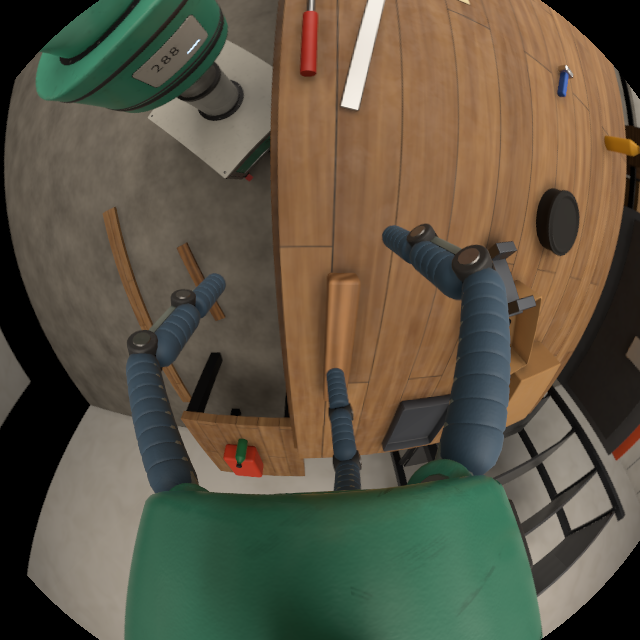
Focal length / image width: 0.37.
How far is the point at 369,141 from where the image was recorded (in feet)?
1.046

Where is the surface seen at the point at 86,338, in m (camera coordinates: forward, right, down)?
(1.505, -2.335, 0.185)

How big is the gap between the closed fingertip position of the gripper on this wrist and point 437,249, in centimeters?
9.9

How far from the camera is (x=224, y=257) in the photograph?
4.123 ft

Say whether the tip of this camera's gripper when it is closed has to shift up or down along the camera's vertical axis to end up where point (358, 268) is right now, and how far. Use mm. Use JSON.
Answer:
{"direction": "up", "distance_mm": 90}

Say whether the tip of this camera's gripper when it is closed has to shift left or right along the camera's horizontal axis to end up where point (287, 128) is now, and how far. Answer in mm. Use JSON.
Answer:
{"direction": "left", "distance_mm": 51}

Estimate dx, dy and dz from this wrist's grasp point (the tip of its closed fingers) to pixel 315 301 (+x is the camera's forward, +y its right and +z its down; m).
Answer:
(0.320, -0.005, -0.027)

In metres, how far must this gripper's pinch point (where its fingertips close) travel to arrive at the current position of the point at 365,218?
0.303

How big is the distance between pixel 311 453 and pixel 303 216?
875 millimetres

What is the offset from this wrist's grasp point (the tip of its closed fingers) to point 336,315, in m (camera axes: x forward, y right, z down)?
(0.282, 0.036, 0.003)

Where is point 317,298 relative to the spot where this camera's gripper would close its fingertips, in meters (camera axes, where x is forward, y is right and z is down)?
(0.316, -0.001, -0.033)

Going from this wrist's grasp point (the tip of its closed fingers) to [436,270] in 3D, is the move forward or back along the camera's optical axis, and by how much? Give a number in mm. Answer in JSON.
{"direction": "back", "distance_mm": 87}

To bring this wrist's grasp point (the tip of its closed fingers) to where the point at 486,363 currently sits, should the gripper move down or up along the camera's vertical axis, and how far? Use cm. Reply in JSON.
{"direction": "down", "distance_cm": 2.2}

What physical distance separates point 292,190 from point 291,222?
0.059m

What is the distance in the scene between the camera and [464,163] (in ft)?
1.082

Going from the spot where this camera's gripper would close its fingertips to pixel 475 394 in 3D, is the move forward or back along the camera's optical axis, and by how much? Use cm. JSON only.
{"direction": "back", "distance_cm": 12.5}

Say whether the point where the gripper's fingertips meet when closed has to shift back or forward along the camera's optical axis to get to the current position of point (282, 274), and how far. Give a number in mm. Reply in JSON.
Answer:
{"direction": "forward", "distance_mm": 284}

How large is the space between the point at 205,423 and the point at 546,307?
5.410 feet

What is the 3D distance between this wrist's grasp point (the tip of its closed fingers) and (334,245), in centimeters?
28.9

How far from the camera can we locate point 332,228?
0.406 meters
